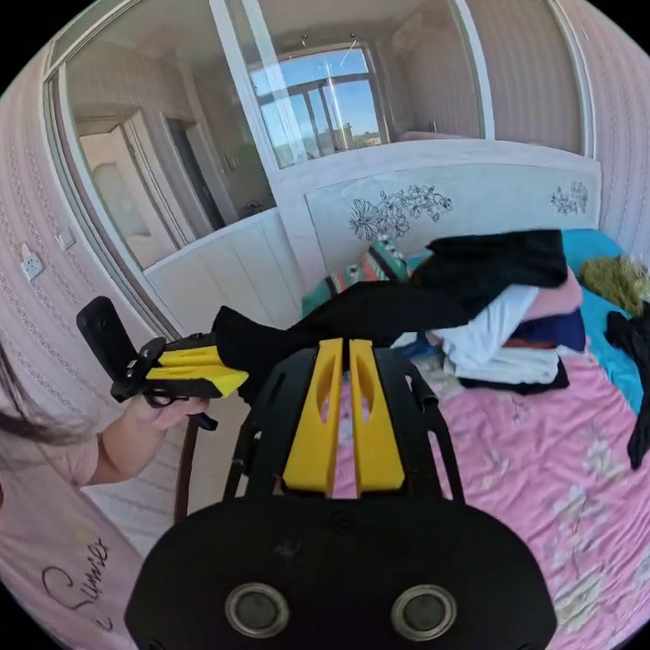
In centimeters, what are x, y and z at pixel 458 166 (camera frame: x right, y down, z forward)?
(58.7, -73.7, 81.6)

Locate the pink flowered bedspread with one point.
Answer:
(549, 465)

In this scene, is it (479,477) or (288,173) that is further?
(288,173)

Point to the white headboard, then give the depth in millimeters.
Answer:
[458,203], 917 millimeters

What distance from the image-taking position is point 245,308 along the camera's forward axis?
1.30m

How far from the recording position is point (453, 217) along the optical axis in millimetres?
955

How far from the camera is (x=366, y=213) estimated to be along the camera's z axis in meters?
0.92

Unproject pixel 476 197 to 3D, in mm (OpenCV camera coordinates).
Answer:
(719, -637, 898)

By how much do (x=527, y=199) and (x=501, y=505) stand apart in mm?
1439

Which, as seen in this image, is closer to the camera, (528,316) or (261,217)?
(528,316)

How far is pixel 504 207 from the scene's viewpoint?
0.92m

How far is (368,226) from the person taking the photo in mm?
949

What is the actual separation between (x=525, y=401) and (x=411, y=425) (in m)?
0.61

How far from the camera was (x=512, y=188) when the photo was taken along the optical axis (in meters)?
0.85

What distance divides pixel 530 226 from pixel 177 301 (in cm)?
209.4

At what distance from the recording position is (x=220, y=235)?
104.8cm

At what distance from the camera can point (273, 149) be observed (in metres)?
0.81

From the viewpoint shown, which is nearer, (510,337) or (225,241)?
(510,337)

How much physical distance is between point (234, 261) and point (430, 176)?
1.01 meters

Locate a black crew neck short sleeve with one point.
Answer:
[375,307]
